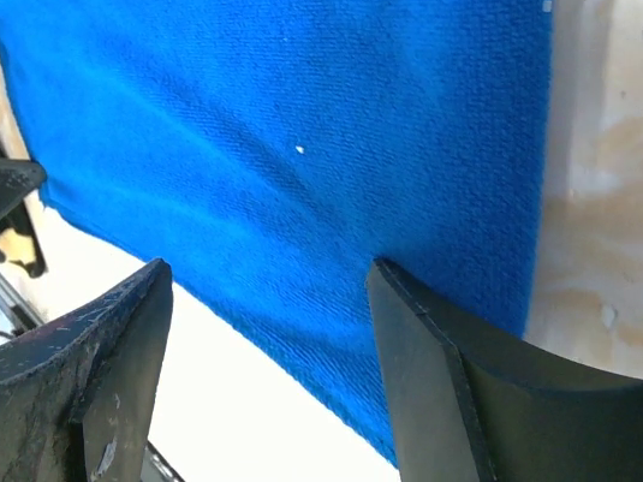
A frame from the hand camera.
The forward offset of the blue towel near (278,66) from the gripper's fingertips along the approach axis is five centimetres.
